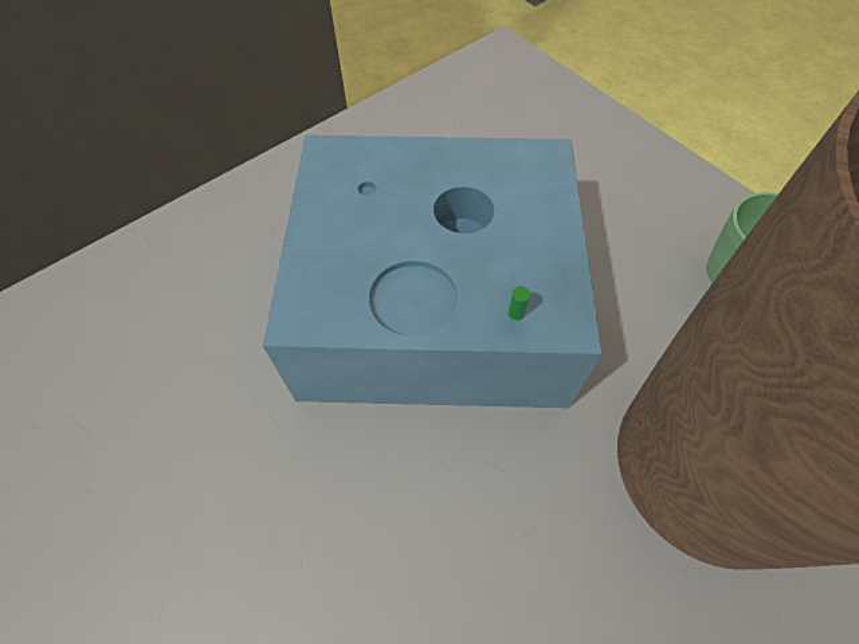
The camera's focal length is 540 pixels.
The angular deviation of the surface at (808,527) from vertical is 2°.
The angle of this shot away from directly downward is 30°.
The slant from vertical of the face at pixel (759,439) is 2°.
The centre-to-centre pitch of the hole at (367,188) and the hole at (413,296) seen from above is 7 cm.
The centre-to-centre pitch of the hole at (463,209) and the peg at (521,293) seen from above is 7 cm.
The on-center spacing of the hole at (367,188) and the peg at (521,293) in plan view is 11 cm.
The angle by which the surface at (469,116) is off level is 0°.
